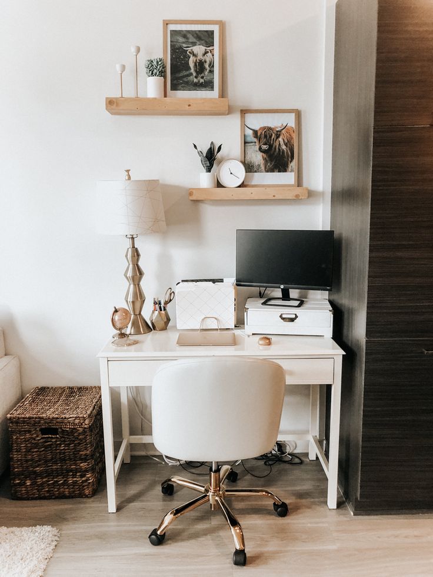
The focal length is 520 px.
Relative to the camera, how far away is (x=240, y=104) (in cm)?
267

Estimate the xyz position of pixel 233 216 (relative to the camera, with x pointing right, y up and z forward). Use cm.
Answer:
(9, 38, 276)

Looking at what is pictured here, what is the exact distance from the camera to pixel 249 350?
2268 mm

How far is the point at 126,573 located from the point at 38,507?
0.65m

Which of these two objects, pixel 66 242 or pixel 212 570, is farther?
pixel 66 242

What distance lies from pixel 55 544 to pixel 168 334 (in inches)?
40.2

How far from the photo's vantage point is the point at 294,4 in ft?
8.50

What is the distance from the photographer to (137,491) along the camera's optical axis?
255 cm

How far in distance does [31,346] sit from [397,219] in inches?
79.0

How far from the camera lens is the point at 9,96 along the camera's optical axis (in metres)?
2.62

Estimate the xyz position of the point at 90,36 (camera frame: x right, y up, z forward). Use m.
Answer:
(-0.63, 1.26, 2.59)

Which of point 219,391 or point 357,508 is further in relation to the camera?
point 357,508

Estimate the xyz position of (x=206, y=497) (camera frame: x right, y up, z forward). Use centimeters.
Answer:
(-5, -92, 227)

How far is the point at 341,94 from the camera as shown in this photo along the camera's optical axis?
2508mm

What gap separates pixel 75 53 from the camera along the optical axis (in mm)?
2600

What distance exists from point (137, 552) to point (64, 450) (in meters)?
0.61

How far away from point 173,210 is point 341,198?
2.85 feet

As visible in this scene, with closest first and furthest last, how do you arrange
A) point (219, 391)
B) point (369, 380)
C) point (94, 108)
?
point (219, 391) → point (369, 380) → point (94, 108)

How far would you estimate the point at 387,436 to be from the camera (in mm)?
2238

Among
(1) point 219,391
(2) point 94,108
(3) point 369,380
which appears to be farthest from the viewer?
(2) point 94,108

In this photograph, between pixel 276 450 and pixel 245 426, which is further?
pixel 276 450

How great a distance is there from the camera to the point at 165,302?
8.62 feet

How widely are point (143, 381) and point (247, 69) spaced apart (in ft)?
5.39
